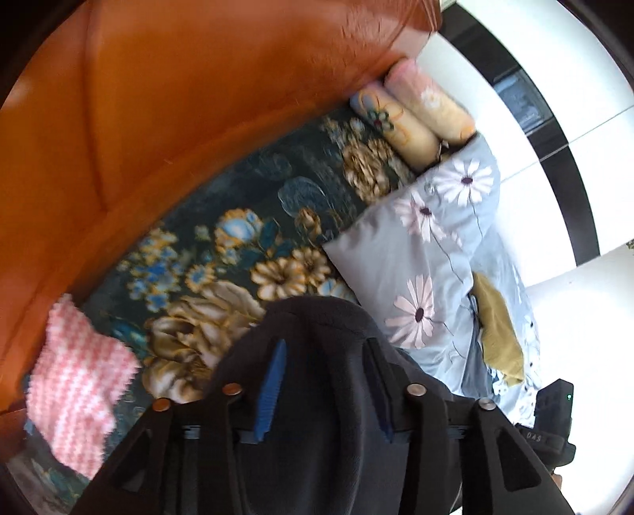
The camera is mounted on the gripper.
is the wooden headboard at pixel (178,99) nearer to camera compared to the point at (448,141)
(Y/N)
Y

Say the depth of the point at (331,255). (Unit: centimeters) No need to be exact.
44 centimeters

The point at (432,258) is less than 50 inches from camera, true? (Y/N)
Y

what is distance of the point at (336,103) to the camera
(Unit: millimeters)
586 millimeters

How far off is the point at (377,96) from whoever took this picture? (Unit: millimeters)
597 millimeters

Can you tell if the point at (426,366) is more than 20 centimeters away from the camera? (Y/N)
Y

